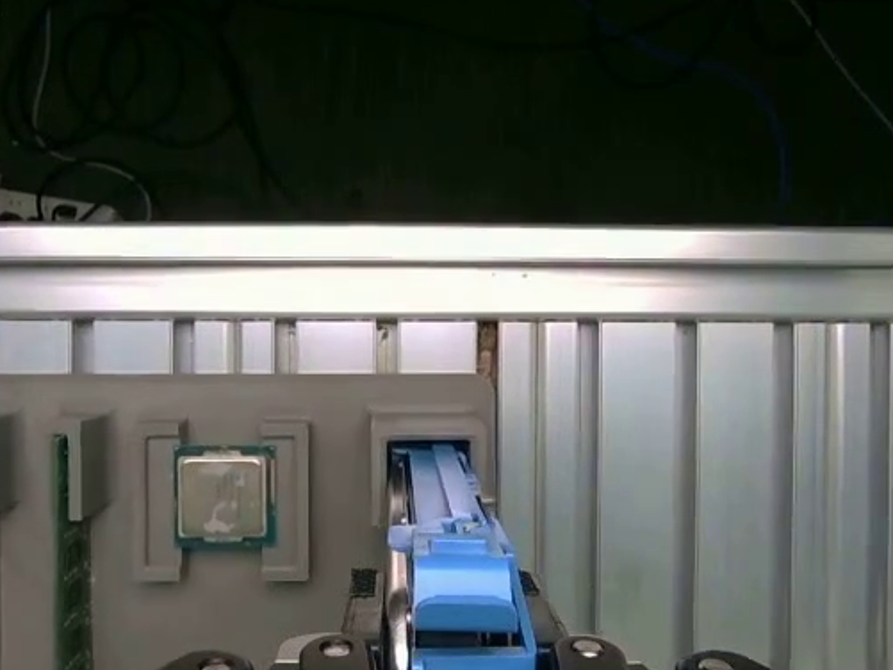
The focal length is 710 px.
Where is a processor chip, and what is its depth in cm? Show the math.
Position in the image: (225, 496)
Edges: (176, 497), (276, 495)
Apparent size = sqrt((276 - 176)**2 + (497 - 495)**2) = 100 px
Physical size ~ 3.6 cm
Distance from the camera = focal length * physical size / apparent size = 710 * 3.6 / 100 = 25.6 cm
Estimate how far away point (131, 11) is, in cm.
109.7
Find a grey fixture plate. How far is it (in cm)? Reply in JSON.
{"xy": [319, 405], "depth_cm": 26.9}
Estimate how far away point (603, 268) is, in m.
0.28
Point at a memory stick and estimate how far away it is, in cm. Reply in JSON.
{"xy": [63, 576], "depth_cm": 24.8}
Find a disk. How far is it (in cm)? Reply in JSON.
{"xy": [462, 603], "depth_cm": 11.9}
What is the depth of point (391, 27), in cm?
109.7
